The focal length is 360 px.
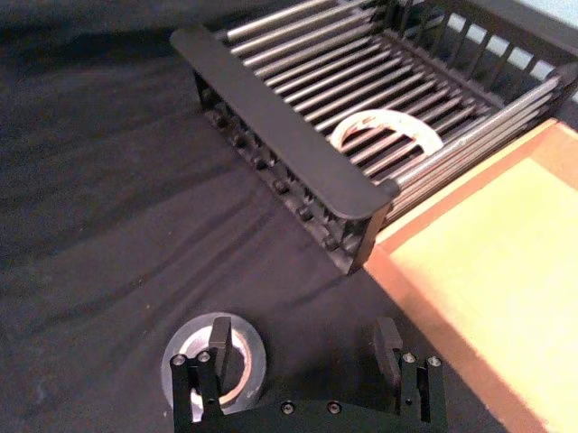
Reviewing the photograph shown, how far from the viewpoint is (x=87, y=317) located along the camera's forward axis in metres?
0.238

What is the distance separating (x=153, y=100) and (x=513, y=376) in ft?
1.245

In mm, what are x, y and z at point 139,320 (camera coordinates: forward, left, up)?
(236, 101, -66)

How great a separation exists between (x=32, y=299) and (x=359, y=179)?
0.236 m

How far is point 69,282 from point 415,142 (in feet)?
0.966

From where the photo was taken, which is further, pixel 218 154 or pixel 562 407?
pixel 218 154

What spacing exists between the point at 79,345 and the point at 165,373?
0.231 feet

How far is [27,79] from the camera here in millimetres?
378

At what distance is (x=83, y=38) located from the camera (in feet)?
1.378

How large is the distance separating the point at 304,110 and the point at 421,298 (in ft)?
0.674

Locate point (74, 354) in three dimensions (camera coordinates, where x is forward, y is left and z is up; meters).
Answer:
(0.224, 0.138, -0.084)

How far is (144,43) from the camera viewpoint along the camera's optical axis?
0.413 metres

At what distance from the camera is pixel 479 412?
208 mm

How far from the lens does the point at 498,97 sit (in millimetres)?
335

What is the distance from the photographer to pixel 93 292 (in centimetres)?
24.7

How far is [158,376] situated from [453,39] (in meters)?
0.430

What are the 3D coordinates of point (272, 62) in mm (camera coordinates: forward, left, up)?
(355, 19, 160)

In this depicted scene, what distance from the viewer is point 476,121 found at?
321 mm

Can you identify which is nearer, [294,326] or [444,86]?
[294,326]

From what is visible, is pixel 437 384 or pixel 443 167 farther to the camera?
pixel 443 167

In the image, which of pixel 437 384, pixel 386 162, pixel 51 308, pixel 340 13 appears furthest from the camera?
pixel 340 13

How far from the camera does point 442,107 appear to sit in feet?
1.099

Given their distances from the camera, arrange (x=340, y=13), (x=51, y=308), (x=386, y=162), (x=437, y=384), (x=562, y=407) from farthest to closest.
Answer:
1. (x=340, y=13)
2. (x=386, y=162)
3. (x=51, y=308)
4. (x=562, y=407)
5. (x=437, y=384)
